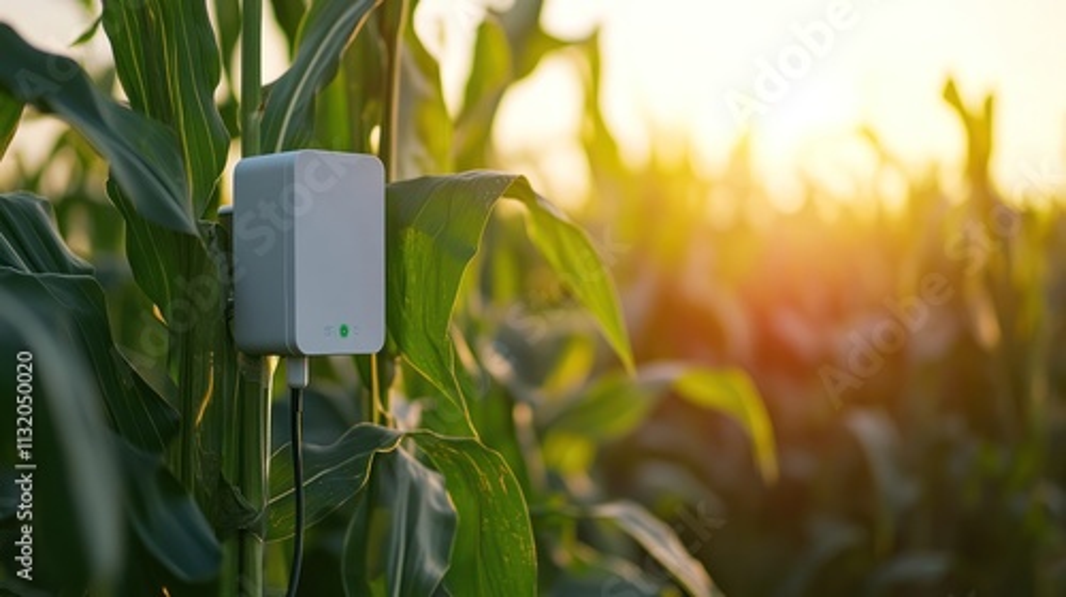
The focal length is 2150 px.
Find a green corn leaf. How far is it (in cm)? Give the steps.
Position in the image: (448, 250)
Opposite edges: (389, 261), (604, 267)
Size in pixels = sqrt((604 - 389)**2 + (267 - 261)**2) = 215 px
Actual size ~ 16.2 cm
Distance = focal length * actual size / size in pixels = 2150 * 16.2 / 215 = 162.0 cm
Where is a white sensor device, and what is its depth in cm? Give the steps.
Position in the image: (310, 254)
Opposite edges: (310, 152), (310, 355)
Size in pixels = 355 - 152 = 203 px
Actual size ~ 14.4 cm
Distance = focal length * actual size / size in pixels = 2150 * 14.4 / 203 = 152.5 cm
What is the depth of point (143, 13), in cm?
156.4
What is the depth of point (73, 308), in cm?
148.9
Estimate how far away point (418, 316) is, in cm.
161.4
